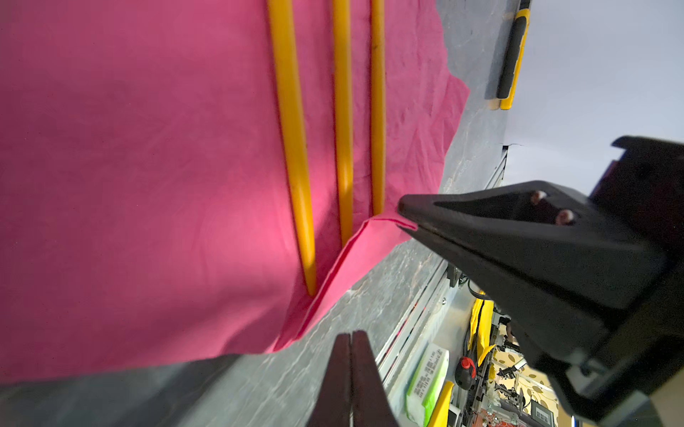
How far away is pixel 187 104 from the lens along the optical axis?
0.059 m

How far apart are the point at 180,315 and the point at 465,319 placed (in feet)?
1.999

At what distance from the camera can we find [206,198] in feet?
0.222

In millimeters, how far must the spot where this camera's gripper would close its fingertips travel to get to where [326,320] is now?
41

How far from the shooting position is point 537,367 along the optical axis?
111 millimetres

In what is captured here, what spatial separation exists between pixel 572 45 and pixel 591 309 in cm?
58.0

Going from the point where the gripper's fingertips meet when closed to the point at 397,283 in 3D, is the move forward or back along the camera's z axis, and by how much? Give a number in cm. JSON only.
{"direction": "forward", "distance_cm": 10.8}

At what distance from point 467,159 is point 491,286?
0.809 feet

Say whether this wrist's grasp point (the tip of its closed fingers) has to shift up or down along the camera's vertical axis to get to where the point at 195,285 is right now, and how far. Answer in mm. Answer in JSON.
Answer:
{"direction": "up", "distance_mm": 30}

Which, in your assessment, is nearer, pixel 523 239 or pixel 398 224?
pixel 523 239

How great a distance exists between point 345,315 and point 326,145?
0.320ft

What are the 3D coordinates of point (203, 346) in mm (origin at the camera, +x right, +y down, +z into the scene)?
(-46, 41, 78)

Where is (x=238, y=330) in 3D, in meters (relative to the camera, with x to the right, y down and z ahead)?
(-0.039, 0.041, 0.087)

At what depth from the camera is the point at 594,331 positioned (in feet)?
0.262

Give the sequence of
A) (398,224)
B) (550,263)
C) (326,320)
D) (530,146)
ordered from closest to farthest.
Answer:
(550,263)
(398,224)
(326,320)
(530,146)

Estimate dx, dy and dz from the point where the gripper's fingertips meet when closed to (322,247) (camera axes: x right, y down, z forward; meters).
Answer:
(-0.010, -0.035, 0.019)

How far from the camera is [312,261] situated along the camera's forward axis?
0.345 feet

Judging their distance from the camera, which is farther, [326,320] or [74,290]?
[326,320]

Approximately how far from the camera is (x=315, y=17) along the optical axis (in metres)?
0.082

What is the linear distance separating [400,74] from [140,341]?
14.7cm

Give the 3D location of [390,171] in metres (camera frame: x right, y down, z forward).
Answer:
(0.026, -0.021, 0.142)

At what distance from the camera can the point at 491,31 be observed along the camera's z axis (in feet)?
0.903

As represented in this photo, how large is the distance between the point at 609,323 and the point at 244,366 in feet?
0.429

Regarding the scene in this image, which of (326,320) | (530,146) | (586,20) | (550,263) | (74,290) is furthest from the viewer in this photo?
(530,146)

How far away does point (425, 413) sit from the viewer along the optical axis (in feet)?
0.889

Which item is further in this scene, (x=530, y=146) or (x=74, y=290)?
(x=530, y=146)

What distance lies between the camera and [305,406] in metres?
0.062
